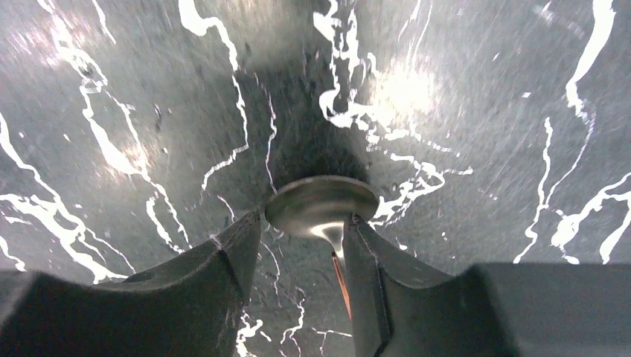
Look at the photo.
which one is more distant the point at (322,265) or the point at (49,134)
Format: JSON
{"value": "point at (322,265)"}

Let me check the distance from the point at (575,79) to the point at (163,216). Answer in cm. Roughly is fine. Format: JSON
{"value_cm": 19}

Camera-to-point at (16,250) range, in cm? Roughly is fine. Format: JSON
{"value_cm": 17}

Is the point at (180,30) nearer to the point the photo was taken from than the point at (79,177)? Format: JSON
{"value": true}

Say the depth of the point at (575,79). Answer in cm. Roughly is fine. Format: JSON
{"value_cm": 13}

